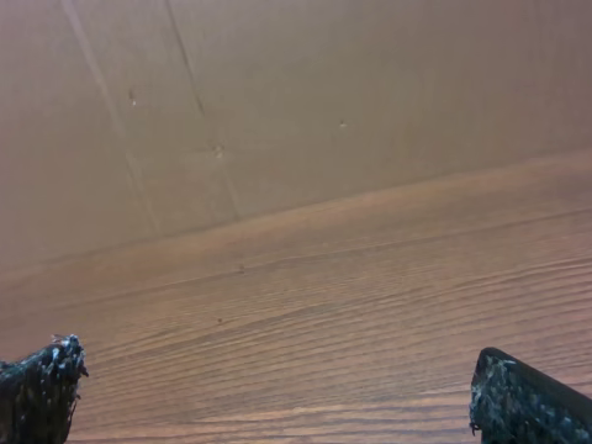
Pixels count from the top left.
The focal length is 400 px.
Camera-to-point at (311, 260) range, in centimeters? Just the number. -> 49.0
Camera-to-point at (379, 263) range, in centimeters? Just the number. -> 44.9
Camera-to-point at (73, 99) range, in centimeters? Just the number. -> 58.8
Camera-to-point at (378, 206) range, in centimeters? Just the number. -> 57.5
